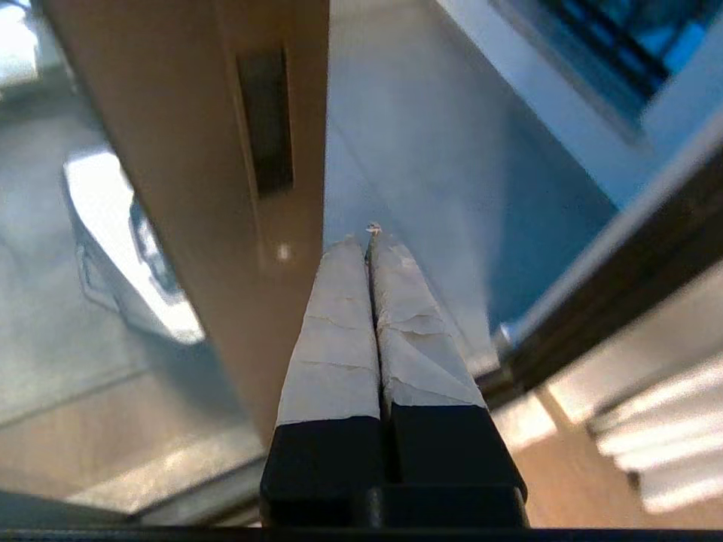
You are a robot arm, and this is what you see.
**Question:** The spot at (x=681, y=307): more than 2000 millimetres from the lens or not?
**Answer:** No.

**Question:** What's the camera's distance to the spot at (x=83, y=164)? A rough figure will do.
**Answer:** Roughly 143 centimetres from the viewpoint.

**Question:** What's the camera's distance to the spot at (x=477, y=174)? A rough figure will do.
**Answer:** Close to 156 centimetres.

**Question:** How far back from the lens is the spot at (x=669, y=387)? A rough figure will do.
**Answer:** 93 centimetres, roughly.

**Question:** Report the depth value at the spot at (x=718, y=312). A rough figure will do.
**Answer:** It's 76 centimetres away.

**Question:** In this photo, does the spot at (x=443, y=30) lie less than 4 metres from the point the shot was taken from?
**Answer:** Yes.

